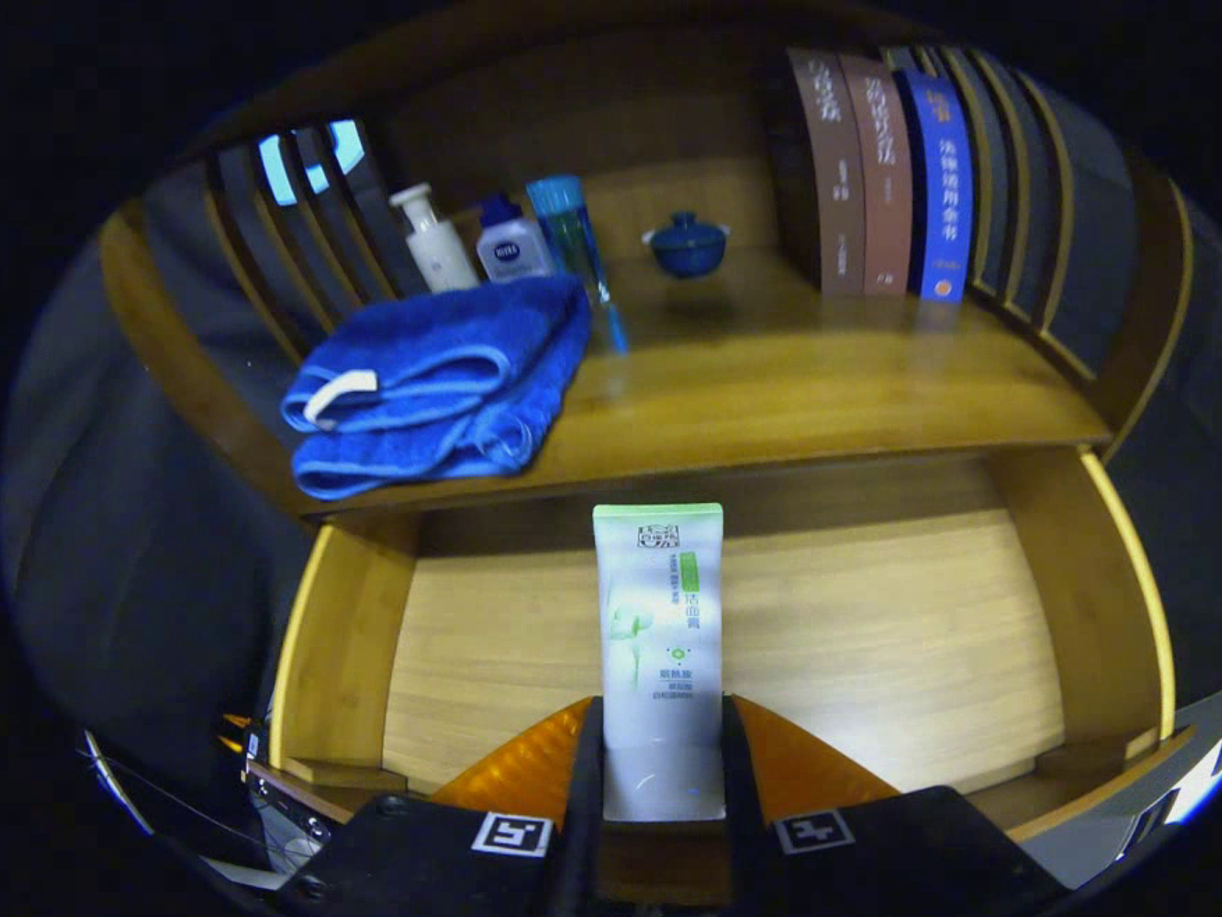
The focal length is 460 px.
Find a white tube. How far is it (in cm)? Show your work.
Pixel: (658, 541)
Endpoints: (604, 663), (721, 662)
Span in the image = √((721 − 604)² + (663 − 662)²) = 117 px
Real span ≈ 3.5 cm
Distance = focal length × real span ÷ span in the image = 460 × 3.5 ÷ 117 = 13.8 cm
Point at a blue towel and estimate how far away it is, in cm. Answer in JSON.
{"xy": [478, 443], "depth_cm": 20.9}
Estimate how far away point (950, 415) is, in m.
0.205
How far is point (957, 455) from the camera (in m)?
0.197
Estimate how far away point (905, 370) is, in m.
0.233
